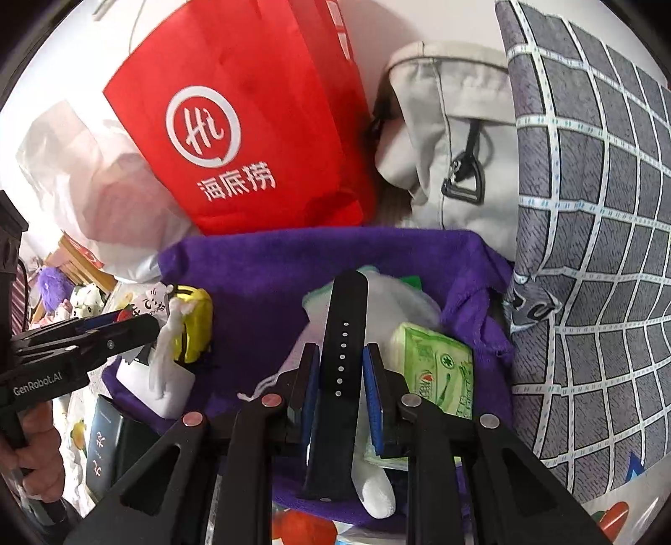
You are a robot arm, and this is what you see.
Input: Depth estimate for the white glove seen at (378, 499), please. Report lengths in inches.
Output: 3.7
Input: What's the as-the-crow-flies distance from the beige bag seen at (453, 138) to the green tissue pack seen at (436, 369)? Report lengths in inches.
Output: 6.2
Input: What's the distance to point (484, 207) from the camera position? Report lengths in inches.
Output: 6.4
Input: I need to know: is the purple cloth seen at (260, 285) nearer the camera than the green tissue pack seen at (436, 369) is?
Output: No.
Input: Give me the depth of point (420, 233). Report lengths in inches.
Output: 7.7
